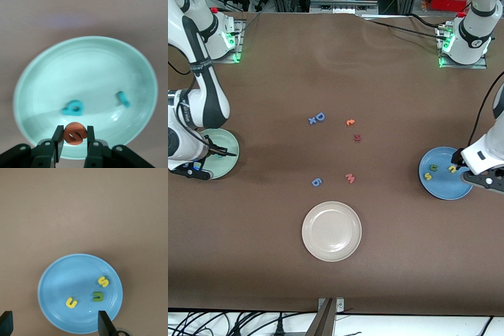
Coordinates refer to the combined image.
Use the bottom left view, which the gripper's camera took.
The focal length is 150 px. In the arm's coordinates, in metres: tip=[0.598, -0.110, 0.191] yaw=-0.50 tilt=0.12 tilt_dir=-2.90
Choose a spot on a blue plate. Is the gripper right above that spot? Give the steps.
Blue plate: pixel (71, 276)
Where the gripper would land: (67, 271)
Error right in the image ~ 0.009 m
Error up in the image ~ -0.012 m
Image right, in the arm's axes = (cos(yaw), sin(yaw)) = (cos(-0.50), sin(-0.50)) = (0.878, -0.479)
Image up, in the arm's axes = (-sin(yaw), cos(yaw)) = (0.479, 0.878)
Move = error right * image right + error up * image up = 0.009 * (0.878, -0.479) + (-0.012) * (0.479, 0.878) = (0.002, -0.015) m
Target = tip + move = (0.598, -0.110) + (0.002, -0.015) = (0.600, -0.125) m
Length of the move = sqrt(0.002**2 + (-0.015)**2) = 0.015 m
Lined up (within 0.02 m)? 0.015 < 0.02, so yes
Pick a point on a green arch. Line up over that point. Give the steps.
Green arch: pixel (97, 296)
Where the gripper would land: (67, 271)
Error right in the image ~ 0.073 m
Error up in the image ~ -0.064 m
Image right, in the arm's axes = (cos(yaw), sin(yaw)) = (cos(-0.50), sin(-0.50)) = (0.878, -0.479)
Image up, in the arm's axes = (-sin(yaw), cos(yaw)) = (0.479, 0.878)
Move = error right * image right + error up * image up = 0.073 * (0.878, -0.479) + (-0.064) * (0.479, 0.878) = (0.033, -0.091) m
Target = tip + move = (0.598, -0.110) + (0.033, -0.091) = (0.631, -0.201) m
Length of the move = sqrt(0.033**2 + (-0.091)**2) = 0.097 m
Lined up to begin with (within 0.02 m)? 0.097 >= 0.02, so no
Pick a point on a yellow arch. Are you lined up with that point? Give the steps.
Yellow arch: pixel (71, 304)
Where the gripper would land: (67, 271)
Error right in the image ~ 0.007 m
Error up in the image ~ -0.083 m
Image right, in the arm's axes = (cos(yaw), sin(yaw)) = (cos(-0.50), sin(-0.50)) = (0.878, -0.479)
Image up, in the arm's axes = (-sin(yaw), cos(yaw)) = (0.479, 0.878)
Move = error right * image right + error up * image up = 0.007 * (0.878, -0.479) + (-0.083) * (0.479, 0.878) = (-0.034, -0.076) m
Target = tip + move = (0.598, -0.110) + (-0.034, -0.076) = (0.564, -0.186) m
Length of the move = sqrt((-0.034)**2 + (-0.076)**2) = 0.083 m
Lined up (within 0.02 m)? 0.083 >= 0.02, so no
